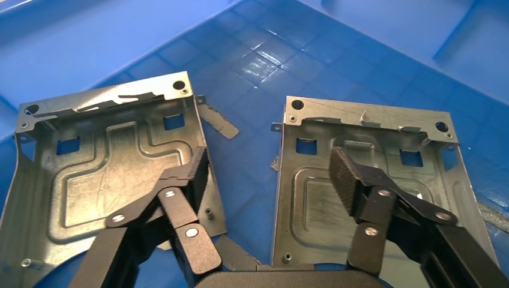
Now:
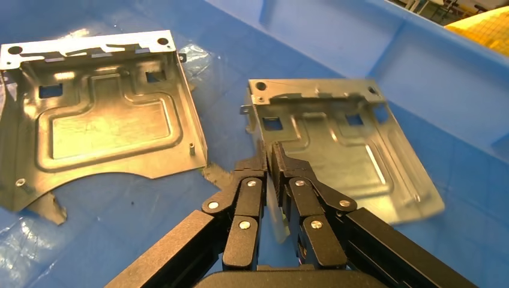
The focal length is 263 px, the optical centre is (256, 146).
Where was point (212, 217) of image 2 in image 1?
on the gripper
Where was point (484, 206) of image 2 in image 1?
out of view
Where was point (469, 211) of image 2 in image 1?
out of view
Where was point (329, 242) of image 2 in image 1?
on the gripper
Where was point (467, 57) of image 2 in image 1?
out of view
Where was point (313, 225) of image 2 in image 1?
on the gripper
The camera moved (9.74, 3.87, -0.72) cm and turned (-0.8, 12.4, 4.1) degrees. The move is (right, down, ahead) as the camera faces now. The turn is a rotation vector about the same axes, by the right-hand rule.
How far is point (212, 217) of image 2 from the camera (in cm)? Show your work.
Same point in image 1: it moves with the camera, so can't triangulate
Depth ≈ 9.3 cm
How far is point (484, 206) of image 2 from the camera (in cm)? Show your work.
Same point in image 1: out of view, so can't triangulate
Depth ≈ 22.8 cm
